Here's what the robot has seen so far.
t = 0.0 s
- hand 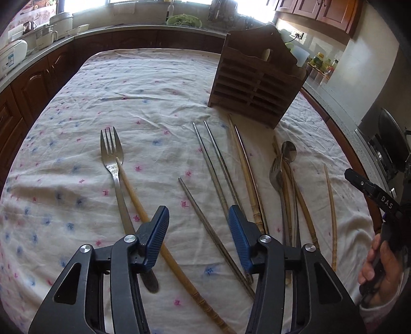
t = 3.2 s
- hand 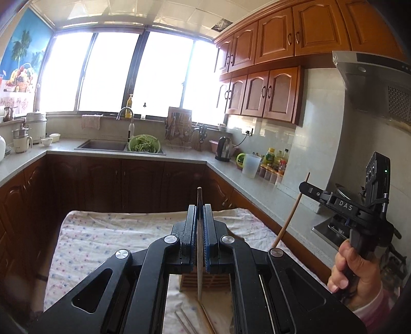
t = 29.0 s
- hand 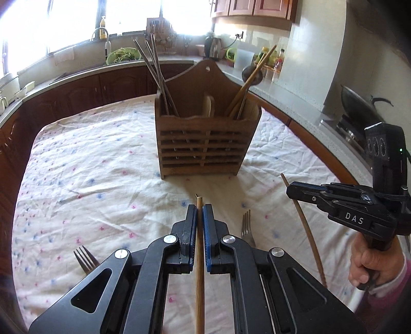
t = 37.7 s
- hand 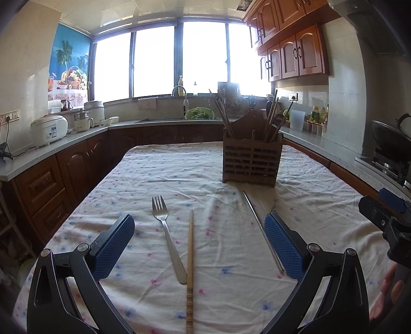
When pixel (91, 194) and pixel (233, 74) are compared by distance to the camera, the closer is pixel (91, 194).
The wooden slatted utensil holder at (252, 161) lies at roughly 36.9cm from the camera.
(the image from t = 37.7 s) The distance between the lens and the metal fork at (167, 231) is 24.0cm.
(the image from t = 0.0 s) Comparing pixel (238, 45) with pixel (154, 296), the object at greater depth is pixel (238, 45).
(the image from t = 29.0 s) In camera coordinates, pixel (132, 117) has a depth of 38.9cm.
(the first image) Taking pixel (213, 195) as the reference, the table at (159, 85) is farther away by 11.2cm.
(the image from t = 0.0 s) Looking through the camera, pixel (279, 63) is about 21.8cm away.
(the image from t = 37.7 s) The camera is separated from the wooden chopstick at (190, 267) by 17.8cm.
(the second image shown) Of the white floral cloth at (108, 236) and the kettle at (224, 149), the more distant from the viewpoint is the kettle.
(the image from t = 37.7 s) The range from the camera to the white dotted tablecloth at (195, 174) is 44.4cm.
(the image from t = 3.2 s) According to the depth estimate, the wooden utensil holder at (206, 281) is 29.3cm from the camera.
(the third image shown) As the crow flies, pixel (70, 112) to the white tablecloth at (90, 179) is 107.3cm.
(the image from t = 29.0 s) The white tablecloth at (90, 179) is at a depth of 23.9cm.
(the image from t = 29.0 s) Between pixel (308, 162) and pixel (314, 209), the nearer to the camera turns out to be pixel (314, 209).
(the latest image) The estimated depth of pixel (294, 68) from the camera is 96.3cm.
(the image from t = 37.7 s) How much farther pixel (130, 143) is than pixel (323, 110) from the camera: 42.1cm.
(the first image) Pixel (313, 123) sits 36.2cm from the camera.
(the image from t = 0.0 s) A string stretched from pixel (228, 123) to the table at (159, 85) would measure 16.3cm.
